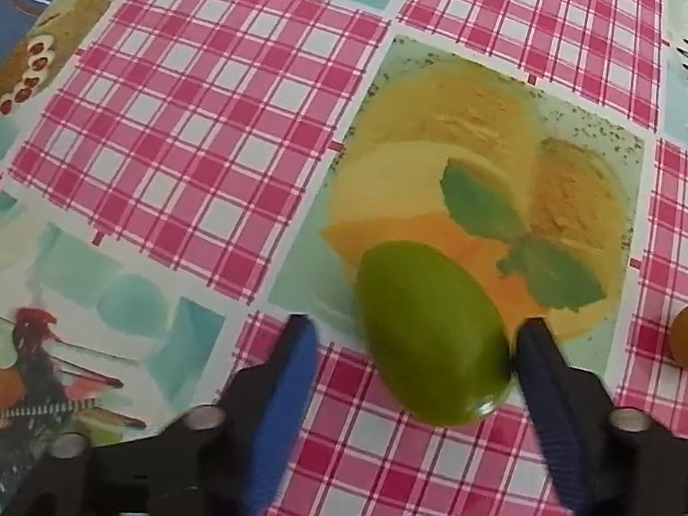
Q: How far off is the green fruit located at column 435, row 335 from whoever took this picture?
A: That's 11.6 centimeters.
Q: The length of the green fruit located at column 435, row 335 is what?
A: I'd say 5.1 centimeters.
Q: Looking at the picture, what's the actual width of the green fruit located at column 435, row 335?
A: 3.6 centimeters wide.
